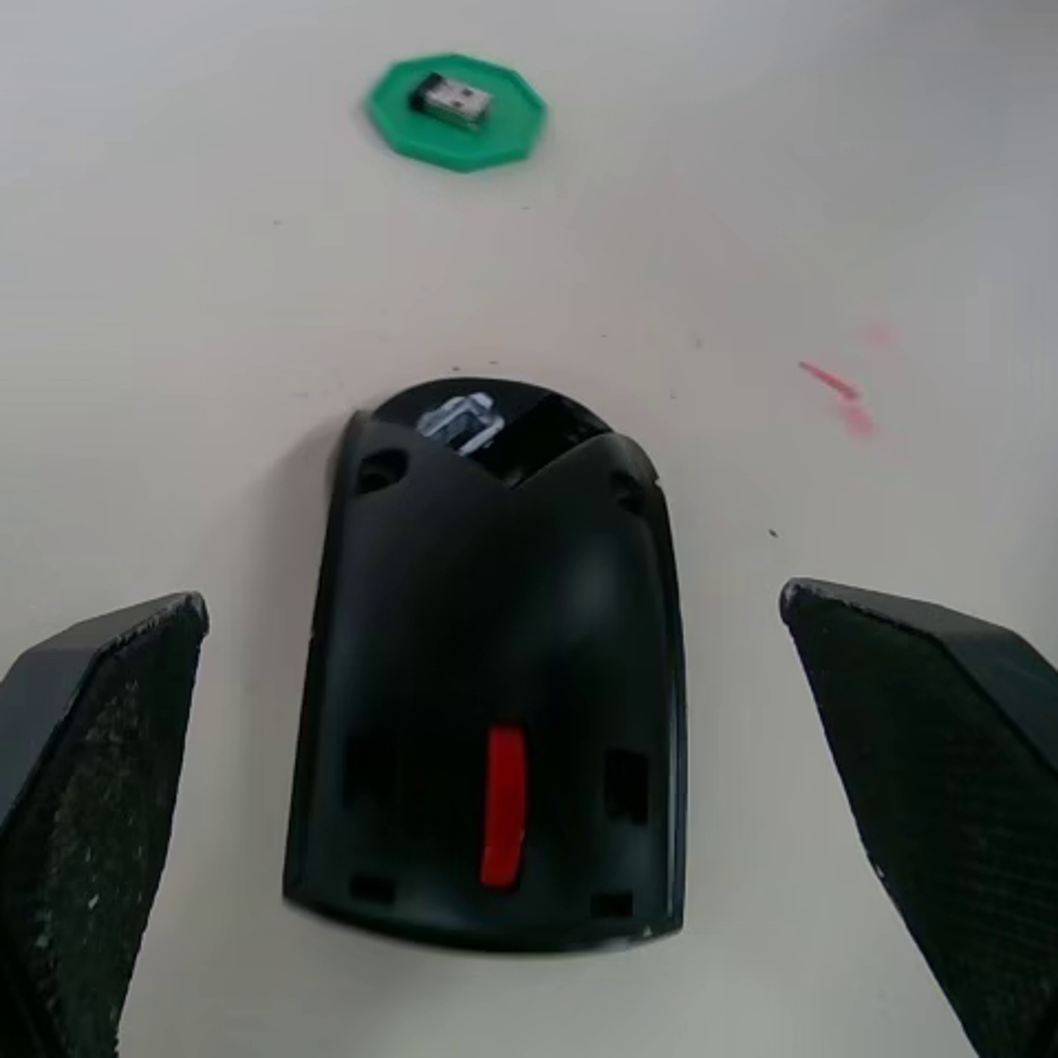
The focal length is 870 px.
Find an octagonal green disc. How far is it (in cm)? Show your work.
Position in the image: (510, 131)
Edge pixels: (374, 87), (537, 136)
Apparent span = √((537 - 374)² + (136 - 87)²) = 170 px
Actual span ≈ 4.6 cm
Distance from the camera = focal length × actual span / apparent span = 870 × 4.6 / 170 = 23.5 cm
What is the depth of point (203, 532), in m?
0.158
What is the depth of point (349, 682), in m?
0.130
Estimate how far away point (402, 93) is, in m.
0.233
